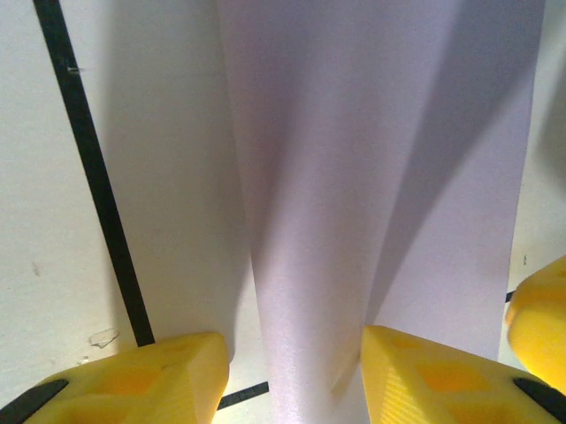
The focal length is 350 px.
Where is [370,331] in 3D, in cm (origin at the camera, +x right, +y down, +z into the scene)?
(2.2, 2.9, 8.6)

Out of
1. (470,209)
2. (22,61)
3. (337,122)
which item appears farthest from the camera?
(470,209)

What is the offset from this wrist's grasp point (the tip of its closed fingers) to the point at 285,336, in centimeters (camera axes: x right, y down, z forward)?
(0.0, -0.1, 0.1)

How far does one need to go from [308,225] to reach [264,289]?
19 millimetres

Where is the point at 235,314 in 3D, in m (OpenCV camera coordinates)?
(-0.012, 0.026, 0.089)

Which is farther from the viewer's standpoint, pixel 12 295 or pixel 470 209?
pixel 470 209

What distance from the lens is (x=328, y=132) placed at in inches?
3.25

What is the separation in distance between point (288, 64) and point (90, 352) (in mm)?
78

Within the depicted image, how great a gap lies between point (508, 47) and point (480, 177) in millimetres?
36

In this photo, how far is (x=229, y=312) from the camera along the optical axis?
88 millimetres

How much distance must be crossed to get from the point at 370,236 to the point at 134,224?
2.32 inches

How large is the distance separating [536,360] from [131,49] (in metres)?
0.116

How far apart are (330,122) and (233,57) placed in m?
0.026

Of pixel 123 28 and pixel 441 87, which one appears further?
pixel 441 87

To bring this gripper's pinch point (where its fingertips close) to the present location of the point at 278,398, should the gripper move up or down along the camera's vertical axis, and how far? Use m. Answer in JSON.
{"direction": "down", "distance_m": 0.020}

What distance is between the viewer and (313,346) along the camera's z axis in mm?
98

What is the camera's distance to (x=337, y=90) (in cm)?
8.1

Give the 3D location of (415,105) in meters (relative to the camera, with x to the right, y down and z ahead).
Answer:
(0.034, -0.028, 0.089)

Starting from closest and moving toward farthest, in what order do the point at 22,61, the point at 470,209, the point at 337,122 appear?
the point at 22,61 < the point at 337,122 < the point at 470,209

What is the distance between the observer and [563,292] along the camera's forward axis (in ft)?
0.283

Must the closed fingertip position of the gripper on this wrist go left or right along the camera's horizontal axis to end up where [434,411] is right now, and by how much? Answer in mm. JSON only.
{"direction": "right", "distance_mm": 23}

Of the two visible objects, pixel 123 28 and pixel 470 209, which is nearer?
pixel 123 28

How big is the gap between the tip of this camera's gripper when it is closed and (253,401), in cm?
2.2

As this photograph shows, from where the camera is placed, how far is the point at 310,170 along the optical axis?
83 mm

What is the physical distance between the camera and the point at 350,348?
0.104m

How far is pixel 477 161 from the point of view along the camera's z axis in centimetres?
10.1

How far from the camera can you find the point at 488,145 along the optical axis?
0.331 feet
